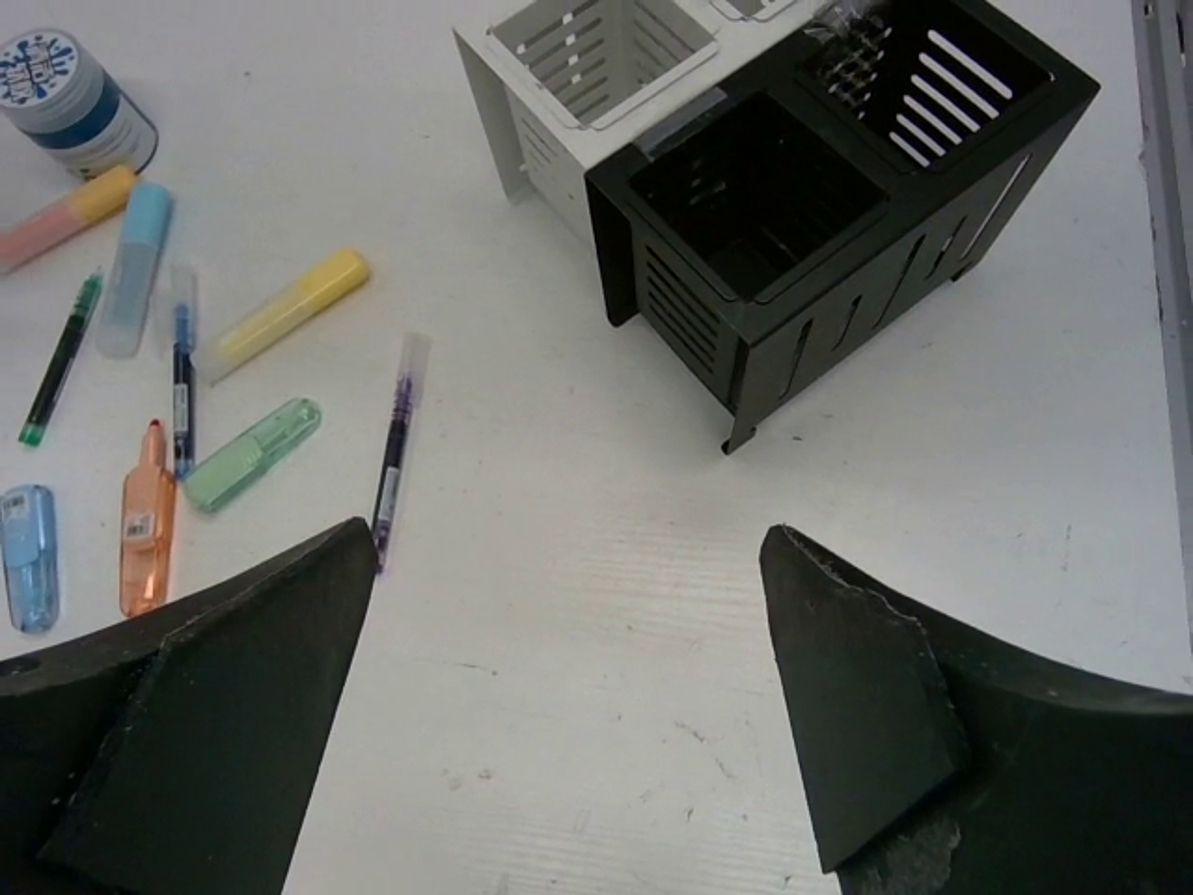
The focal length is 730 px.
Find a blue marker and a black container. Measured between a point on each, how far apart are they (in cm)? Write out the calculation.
Blue marker: at (27, 508), depth ≈ 41.3 cm
Black container: at (860, 166), depth ≈ 29.3 cm
Difference in the image plane ≈ 45.7 cm
Depth difference = 41.3 − 29.3 = 12.0 cm
Distance = √(difference in the image plane² + depth difference²) = √(45.7² + 12.0²) = 47.2 cm
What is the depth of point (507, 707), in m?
0.368
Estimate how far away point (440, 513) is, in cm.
40.2
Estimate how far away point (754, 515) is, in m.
0.385
